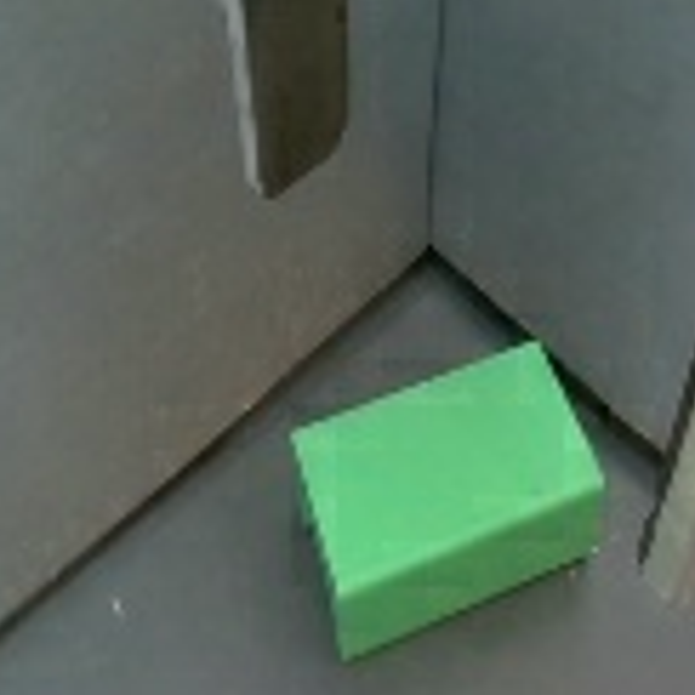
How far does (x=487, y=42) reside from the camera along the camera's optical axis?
0.41 meters

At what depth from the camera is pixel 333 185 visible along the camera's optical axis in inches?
15.62

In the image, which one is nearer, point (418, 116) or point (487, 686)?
point (487, 686)

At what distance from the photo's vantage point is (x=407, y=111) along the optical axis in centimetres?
41.6

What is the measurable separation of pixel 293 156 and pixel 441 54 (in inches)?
10.44

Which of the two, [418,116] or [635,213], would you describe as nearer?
[635,213]

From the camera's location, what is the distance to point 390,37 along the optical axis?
1.356ft

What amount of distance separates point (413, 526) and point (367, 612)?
27 millimetres

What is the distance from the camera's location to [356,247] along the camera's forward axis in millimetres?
400

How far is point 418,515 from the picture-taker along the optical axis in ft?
1.01

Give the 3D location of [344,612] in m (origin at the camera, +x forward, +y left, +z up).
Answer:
(0.297, 0.001, -0.067)

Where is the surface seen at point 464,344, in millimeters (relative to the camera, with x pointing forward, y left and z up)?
(398, -52, 1)

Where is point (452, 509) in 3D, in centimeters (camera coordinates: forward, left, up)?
(30.8, -3.7, -4.3)

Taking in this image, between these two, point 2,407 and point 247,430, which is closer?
point 2,407

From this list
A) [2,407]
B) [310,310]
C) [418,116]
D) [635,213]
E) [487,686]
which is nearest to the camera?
[487,686]

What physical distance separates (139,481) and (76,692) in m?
0.07

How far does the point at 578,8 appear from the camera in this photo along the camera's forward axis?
1.275 ft

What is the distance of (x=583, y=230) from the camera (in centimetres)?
37.6

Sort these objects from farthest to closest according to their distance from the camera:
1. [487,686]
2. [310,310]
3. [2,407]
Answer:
[310,310]
[2,407]
[487,686]

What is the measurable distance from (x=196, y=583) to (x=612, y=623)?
157 millimetres

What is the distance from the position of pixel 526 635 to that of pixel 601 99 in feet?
0.56

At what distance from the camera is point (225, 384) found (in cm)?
36.9

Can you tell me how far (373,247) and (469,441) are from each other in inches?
4.16
